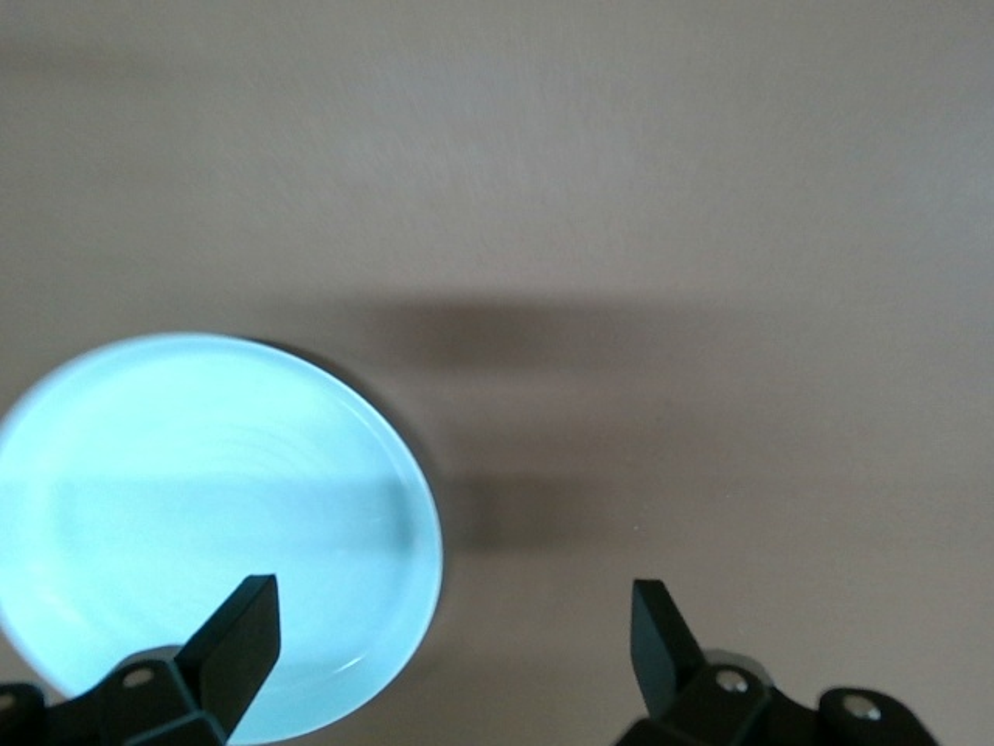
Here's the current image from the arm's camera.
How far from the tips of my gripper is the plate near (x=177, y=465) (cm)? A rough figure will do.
Approximately 15 centimetres.
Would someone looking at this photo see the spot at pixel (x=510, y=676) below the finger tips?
Yes.
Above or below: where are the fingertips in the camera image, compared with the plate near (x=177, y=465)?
Below.
